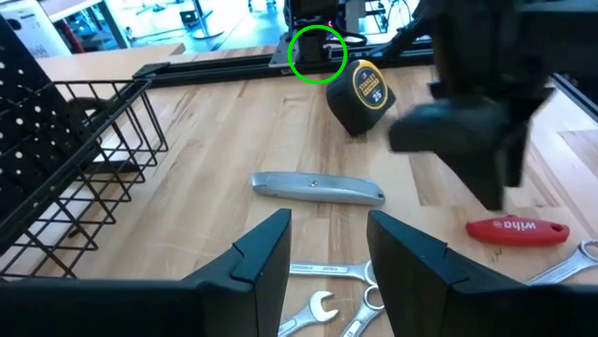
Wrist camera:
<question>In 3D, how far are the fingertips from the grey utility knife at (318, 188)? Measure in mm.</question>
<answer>207</answer>
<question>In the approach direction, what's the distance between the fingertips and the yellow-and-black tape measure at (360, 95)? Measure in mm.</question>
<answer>279</answer>
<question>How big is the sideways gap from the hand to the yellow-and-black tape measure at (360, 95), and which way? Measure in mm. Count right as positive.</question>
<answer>61</answer>
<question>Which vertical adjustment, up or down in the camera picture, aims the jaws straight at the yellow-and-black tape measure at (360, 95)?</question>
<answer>up</answer>
